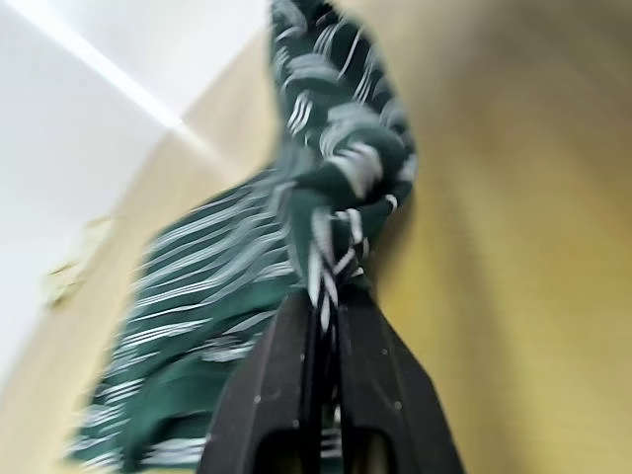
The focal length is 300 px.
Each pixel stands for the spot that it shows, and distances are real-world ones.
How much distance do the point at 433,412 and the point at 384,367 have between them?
11 millimetres

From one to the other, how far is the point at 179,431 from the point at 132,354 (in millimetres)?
93

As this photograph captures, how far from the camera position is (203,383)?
157mm

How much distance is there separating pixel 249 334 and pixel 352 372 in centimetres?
11.6

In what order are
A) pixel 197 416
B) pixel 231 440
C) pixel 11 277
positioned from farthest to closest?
pixel 11 277
pixel 197 416
pixel 231 440

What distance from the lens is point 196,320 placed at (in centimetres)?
19.9

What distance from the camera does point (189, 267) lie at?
25.0 cm

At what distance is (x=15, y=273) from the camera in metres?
0.580

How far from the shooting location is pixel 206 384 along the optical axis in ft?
0.512

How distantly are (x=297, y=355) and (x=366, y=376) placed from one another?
0.60 inches

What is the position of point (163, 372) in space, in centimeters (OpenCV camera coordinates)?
(-9.3, 6.9, 17.7)

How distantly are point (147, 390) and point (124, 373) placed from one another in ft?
0.171

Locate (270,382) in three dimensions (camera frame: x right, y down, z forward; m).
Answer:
(-0.010, 0.026, 0.061)

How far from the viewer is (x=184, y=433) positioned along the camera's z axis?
0.151m

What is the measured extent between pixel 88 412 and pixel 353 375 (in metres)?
0.274

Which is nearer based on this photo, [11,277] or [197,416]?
[197,416]

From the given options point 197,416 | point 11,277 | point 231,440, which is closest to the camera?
point 231,440

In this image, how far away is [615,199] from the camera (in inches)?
4.20

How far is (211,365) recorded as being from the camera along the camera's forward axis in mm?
164

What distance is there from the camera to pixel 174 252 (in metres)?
0.281

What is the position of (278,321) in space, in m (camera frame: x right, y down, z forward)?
(-0.010, 0.016, 0.072)

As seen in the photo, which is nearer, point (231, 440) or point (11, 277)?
point (231, 440)

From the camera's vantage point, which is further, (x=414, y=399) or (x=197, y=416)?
(x=197, y=416)
